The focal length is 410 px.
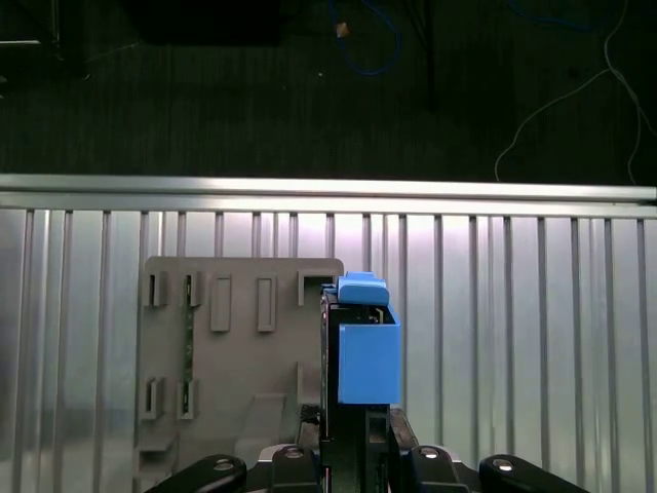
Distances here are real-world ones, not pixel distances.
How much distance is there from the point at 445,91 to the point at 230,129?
2.272 feet

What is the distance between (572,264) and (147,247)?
0.470m

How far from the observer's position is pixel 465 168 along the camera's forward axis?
1.288 m

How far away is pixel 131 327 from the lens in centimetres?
42.1

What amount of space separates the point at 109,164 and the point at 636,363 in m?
1.325

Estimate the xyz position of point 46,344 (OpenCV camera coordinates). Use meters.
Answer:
(-0.292, 0.096, 0.415)

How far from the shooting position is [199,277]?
0.412 m

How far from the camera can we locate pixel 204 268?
1.382ft

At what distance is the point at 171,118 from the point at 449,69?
0.891 meters

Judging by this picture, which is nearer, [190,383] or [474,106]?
[190,383]

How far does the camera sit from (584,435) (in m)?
0.446

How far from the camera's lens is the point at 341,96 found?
50.06 inches

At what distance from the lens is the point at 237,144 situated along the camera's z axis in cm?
123.8

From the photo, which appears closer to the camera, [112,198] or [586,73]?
[112,198]

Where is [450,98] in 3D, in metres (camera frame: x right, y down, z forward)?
(0.390, -0.494, 1.301)

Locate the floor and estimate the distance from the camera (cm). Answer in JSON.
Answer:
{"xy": [309, 83], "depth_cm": 126.6}

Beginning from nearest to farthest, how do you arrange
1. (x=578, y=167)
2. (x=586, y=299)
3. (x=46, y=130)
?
(x=586, y=299) < (x=46, y=130) < (x=578, y=167)

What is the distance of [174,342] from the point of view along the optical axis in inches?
16.41
